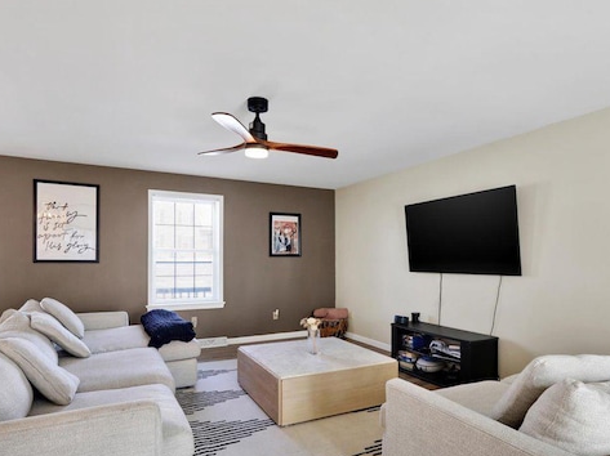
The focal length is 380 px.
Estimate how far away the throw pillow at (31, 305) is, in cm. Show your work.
Edge pixels: (18, 309), (41, 308)
True span ≈ 21.2 cm
Span in pixels = √((41 - 18)² + (309 - 308)²) = 23 px
Distance from the camera = focal length × true span / span in pixels = 380 × 21.2 / 23 = 350.3 cm
